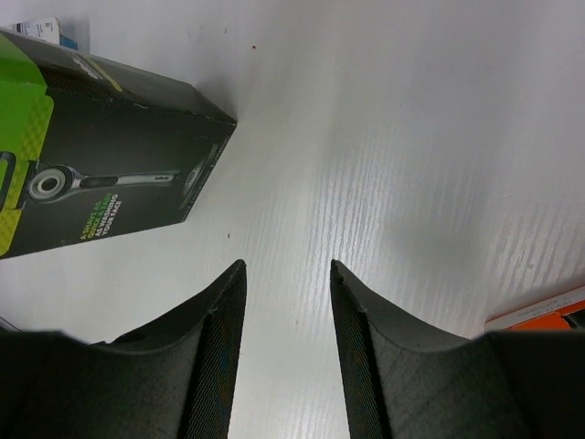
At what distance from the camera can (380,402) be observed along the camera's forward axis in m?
0.069

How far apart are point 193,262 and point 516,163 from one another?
0.236 m

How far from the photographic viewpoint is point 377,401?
0.233ft

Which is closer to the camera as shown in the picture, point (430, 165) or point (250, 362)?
point (430, 165)

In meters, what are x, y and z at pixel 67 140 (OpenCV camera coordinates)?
(-0.101, -0.036, 0.160)

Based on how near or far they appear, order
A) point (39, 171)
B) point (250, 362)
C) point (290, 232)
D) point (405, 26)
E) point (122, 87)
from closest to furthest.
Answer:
1. point (39, 171)
2. point (122, 87)
3. point (405, 26)
4. point (290, 232)
5. point (250, 362)

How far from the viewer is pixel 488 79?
0.604 feet

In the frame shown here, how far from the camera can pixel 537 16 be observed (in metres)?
0.172

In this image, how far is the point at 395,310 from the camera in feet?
0.306

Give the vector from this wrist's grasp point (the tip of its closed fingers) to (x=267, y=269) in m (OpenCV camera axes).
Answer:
(-0.015, 0.015, 0.112)

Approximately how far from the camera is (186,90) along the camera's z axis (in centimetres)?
25.3

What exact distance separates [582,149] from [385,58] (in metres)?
0.111

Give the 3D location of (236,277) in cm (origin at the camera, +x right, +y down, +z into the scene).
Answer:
(-1.9, 2.0, 12.4)

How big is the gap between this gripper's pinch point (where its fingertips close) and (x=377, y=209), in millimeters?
92

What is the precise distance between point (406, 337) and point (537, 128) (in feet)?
0.521

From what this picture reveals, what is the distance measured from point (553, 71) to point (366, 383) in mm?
179

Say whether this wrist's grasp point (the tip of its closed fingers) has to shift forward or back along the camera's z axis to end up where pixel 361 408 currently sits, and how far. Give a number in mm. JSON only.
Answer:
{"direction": "back", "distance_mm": 62}

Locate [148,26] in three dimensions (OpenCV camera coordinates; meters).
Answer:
(-0.119, -0.161, 0.295)

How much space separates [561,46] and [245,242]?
0.707 feet

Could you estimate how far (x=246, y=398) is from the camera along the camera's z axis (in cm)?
28.2

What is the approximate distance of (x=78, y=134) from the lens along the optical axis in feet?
0.534

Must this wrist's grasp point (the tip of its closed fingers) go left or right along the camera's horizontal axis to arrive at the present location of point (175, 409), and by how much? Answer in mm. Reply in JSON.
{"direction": "left", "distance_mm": 18}

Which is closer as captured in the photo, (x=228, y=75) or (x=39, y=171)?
(x=39, y=171)

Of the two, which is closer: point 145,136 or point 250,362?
point 145,136

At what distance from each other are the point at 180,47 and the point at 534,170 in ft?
0.851

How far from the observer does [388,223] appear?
21.6 cm

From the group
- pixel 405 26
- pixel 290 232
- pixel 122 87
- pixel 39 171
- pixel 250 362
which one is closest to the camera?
pixel 39 171
